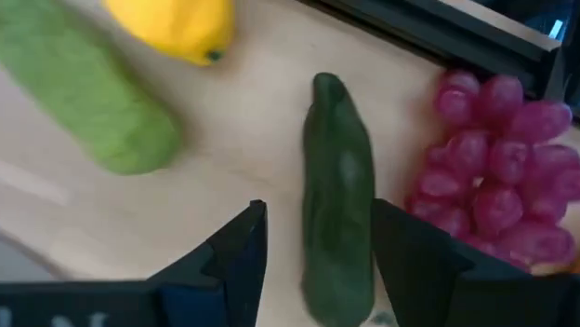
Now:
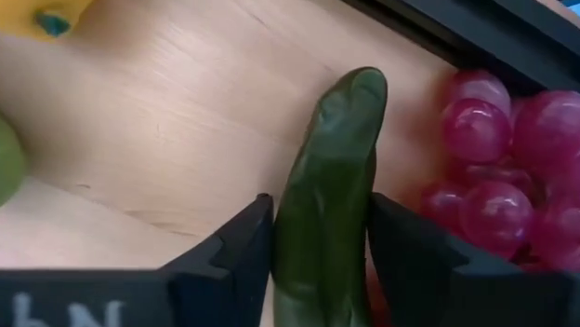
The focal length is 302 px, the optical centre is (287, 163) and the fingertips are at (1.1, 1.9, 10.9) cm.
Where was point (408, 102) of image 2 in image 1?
[417, 93]
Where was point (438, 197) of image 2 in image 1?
[436, 150]
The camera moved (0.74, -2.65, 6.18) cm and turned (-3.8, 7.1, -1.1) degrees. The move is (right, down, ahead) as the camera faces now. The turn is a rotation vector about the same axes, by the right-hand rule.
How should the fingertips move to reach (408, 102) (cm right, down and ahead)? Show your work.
In image 1: (417, 93)
Lens distortion: small
Without the rotation = (417, 93) rotated by (3.8, -7.1, 1.1) degrees = (378, 77)
Parallax in x = 378 - 408 = -30 px
Pixels from centre = 378 - 287 = 91 px
Depth = (focal length · move right - pixels from centre · move ahead) / parallax = (302 · 0.74 - 91 · 6.18) / (-30) = (223.48 - 562.38) / (-30) = -338.9 / (-30) = 11.3 cm
Right of the camera = (x - centre x) · depth / focal length = (408 - 287) · 11.3 / 302 = 4.5 cm
Down from the camera = (y - centre y) · depth / focal length = (102 - 163) · 11.3 / 302 = -2.3 cm
Offset = (right, down, depth) - fingertips = (4.5, -2.3, 11.3) - (1.1, 1.9, 10.9) = (3.4, -4.2, 0.4) cm
If I closed now, would that point be between the fingertips? no
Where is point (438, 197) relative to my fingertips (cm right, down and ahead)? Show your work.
In image 1: (436, 150)
Lens distortion: small
Without the rotation = (436, 150) rotated by (3.8, -7.1, 1.1) degrees = (393, 133)
Parallax in y = 133 - 197 = -64 px
Pixels from centre = 133 - 163 = -30 px
Depth = (focal length · move down - pixels from centre · move ahead) / parallax = (302 · (-2.65) - (-30) · 6.18) / (-64) = (-800.3 - (-185.4)) / (-64) = -614.9 / (-64) = 9.6 cm
Right of the camera = (x - centre x) · depth / focal length = (438 - 287) · 9.6 / 302 = 4.8 cm
Down from the camera = (y - centre y) · depth / focal length = (197 - 163) · 9.6 / 302 = 1.1 cm
Offset = (right, down, depth) - fingertips = (4.8, 1.1, 9.6) - (1.1, 1.9, 10.9) = (3.7, -0.8, -1.3) cm
If I closed now, would that point be between the fingertips? maybe
